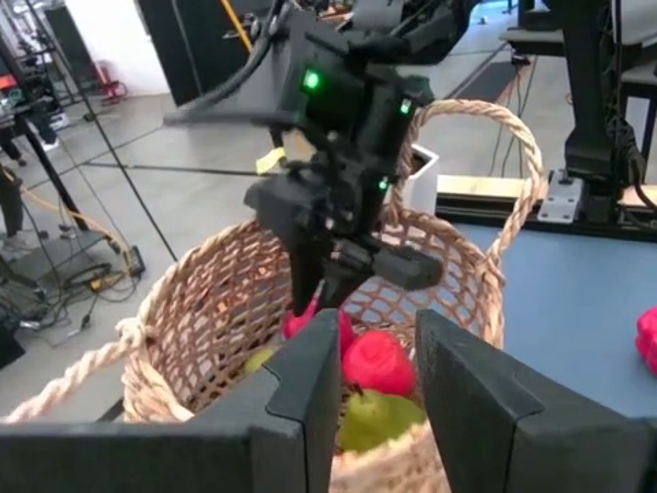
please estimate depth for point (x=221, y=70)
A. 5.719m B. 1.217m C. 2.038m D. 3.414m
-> A
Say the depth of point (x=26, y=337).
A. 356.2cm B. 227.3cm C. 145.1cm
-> B
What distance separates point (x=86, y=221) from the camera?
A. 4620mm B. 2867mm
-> B
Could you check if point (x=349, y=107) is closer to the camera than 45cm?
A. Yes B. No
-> A
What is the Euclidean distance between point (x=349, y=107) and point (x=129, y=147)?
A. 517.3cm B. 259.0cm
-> A
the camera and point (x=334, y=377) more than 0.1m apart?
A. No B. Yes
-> A
